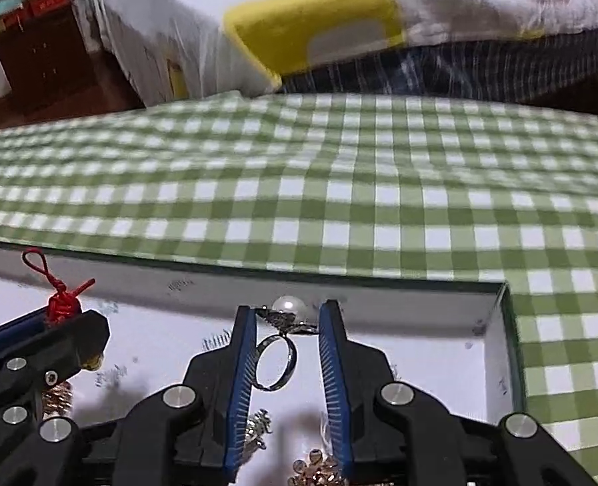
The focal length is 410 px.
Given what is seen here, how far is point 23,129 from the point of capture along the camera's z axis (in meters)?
0.46

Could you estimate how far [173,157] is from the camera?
0.30 metres

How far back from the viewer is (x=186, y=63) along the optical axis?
1.627 feet

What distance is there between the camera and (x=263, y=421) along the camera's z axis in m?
0.16

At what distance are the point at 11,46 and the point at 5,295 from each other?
6.355ft

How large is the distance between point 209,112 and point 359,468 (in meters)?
0.35

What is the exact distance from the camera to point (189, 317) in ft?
0.66

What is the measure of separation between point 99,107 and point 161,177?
5.370 ft

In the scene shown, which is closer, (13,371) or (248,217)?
(13,371)

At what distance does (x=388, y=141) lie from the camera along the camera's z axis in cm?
32.6

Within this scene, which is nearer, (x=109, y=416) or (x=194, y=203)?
(x=109, y=416)

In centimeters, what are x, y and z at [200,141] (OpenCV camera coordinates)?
(-8.4, -8.6, 33.4)

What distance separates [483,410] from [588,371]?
0.200 feet

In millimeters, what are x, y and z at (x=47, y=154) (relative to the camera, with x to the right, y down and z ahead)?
(-244, -83, 336)

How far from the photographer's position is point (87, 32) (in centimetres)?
178.1

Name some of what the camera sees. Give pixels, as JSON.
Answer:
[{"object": "pearl ring", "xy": [278, 351]}]

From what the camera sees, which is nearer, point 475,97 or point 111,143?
point 111,143

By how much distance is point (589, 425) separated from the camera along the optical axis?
5.34 inches
